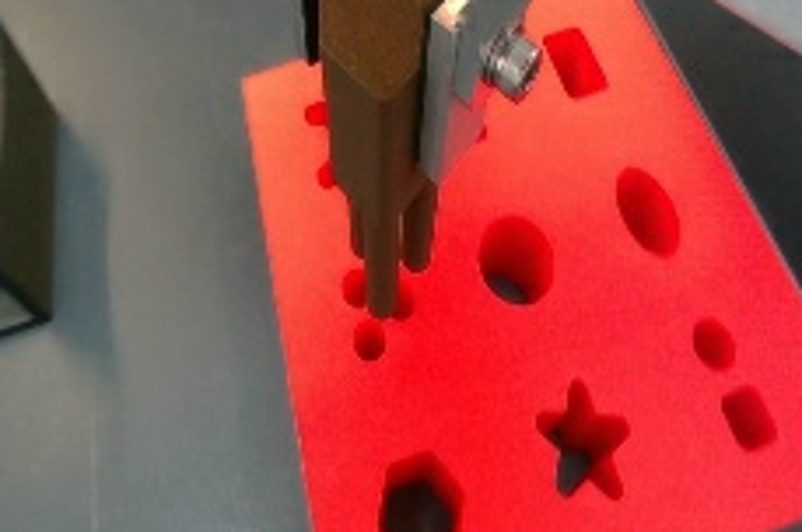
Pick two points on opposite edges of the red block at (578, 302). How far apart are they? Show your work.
Physical size ≈ 23.0 cm
Edge pixels: (284, 351), (785, 269)
Size in pixels = √((785 − 284)² + (351 − 269)²) = 508 px
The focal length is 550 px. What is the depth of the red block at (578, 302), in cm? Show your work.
Depth = focal length × physical size ÷ size in pixels = 550 × 23.0 ÷ 508 = 24.9 cm
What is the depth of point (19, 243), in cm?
28.8
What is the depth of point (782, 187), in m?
0.301
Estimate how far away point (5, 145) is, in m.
0.293
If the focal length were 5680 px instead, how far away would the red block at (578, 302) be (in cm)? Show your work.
Depth = focal length × physical size ÷ size in pixels = 5680 × 23.0 ÷ 508 = 257.2 cm
